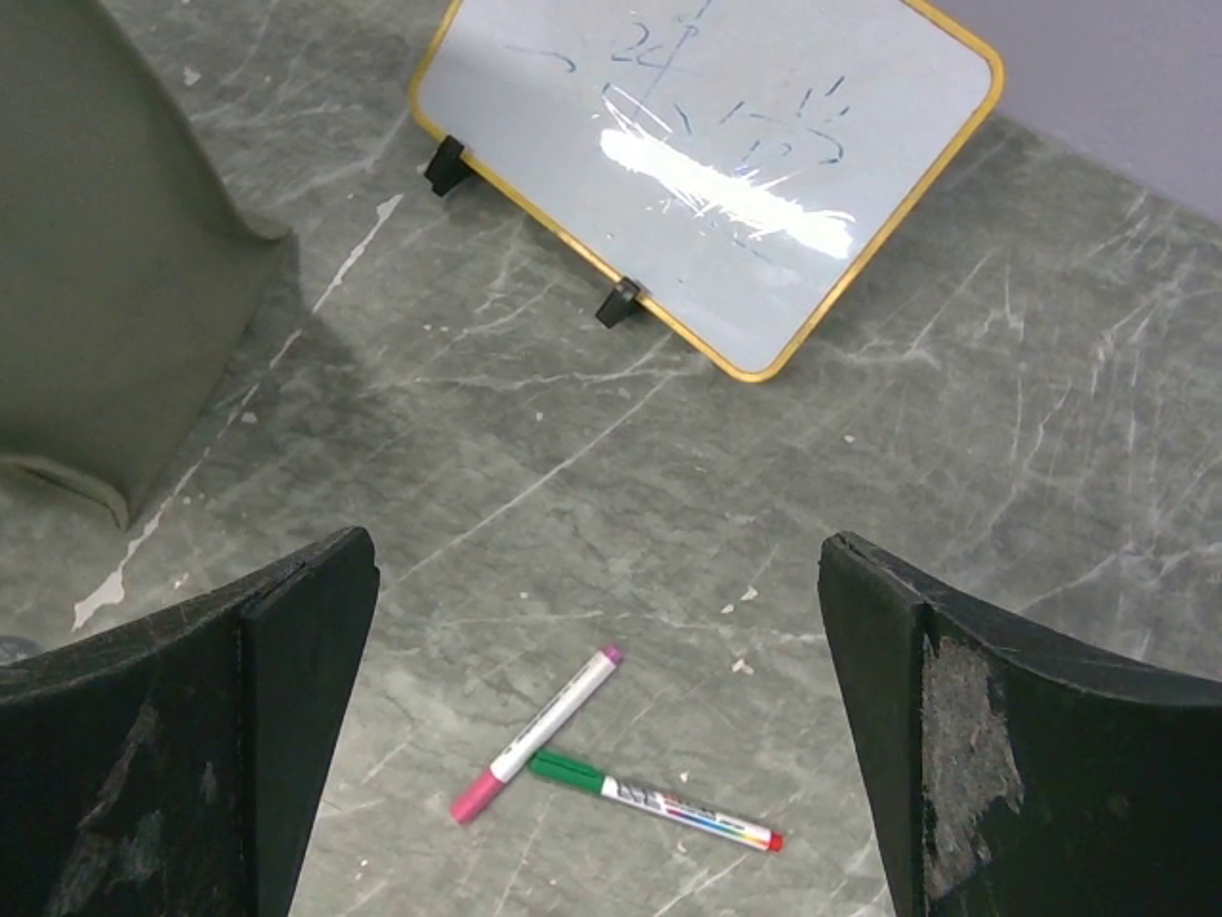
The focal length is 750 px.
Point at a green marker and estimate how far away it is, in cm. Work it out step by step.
Pixel: (548, 765)
Endpoints: (531, 759), (782, 847)
Span in pixels = sqrt((782 - 531)^2 + (847 - 759)^2) = 266 px
Physical span: about 14.1 cm
Distance from the camera = focal length * physical span / span in pixels = 750 * 14.1 / 266 = 39.8 cm
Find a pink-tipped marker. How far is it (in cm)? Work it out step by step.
Pixel: (545, 725)
Endpoints: (457, 818), (617, 649)
Span in pixels = sqrt((617 - 457)^2 + (818 - 649)^2) = 233 px
Physical span: about 12.2 cm
Distance from the camera = focal length * physical span / span in pixels = 750 * 12.2 / 233 = 39.3 cm
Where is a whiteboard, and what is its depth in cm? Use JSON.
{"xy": [728, 151], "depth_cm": 42.4}
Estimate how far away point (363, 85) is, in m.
0.522
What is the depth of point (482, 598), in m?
0.434
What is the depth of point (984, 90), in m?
0.377
